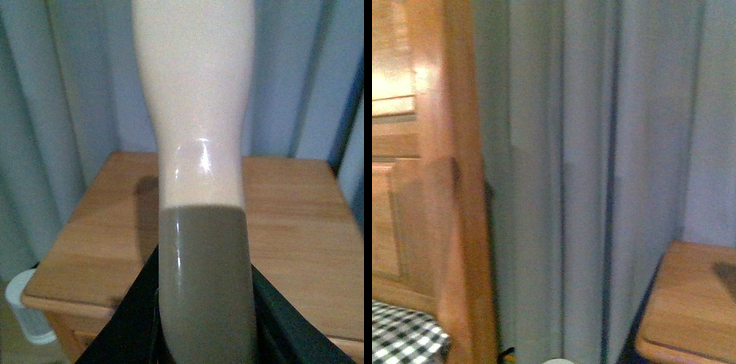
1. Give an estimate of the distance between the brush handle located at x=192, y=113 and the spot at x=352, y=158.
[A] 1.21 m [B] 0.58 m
B
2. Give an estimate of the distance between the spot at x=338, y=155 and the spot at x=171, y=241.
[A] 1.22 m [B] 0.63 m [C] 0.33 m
B
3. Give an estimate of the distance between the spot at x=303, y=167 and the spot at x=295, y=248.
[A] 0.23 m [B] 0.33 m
A
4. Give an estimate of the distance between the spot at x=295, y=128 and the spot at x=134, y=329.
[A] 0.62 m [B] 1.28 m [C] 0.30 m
A
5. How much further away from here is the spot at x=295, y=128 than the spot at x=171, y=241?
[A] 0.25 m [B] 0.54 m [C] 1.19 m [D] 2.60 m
B
